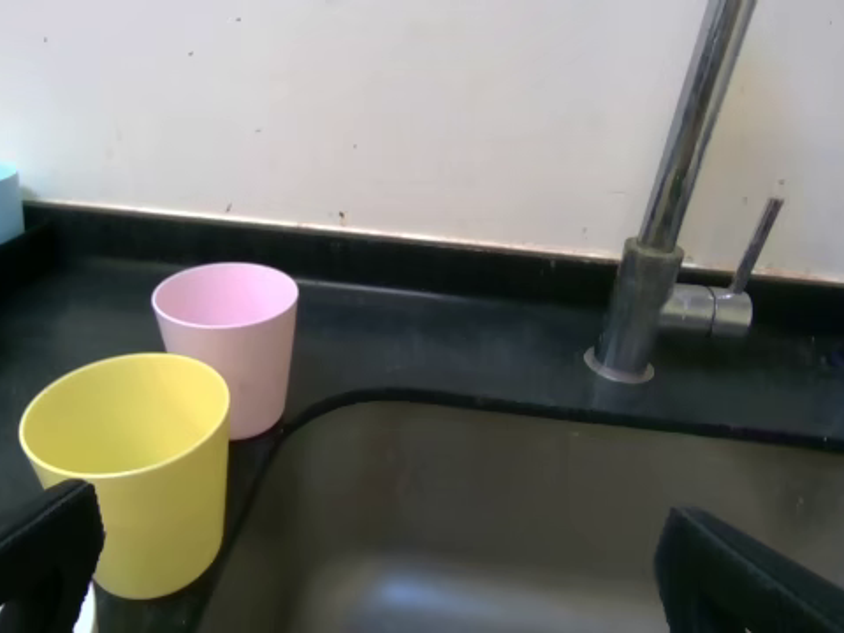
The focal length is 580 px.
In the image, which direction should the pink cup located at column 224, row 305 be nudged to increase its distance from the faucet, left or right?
left
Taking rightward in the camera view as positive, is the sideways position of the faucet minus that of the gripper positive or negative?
positive
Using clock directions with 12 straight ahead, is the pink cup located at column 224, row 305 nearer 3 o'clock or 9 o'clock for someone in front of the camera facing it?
3 o'clock
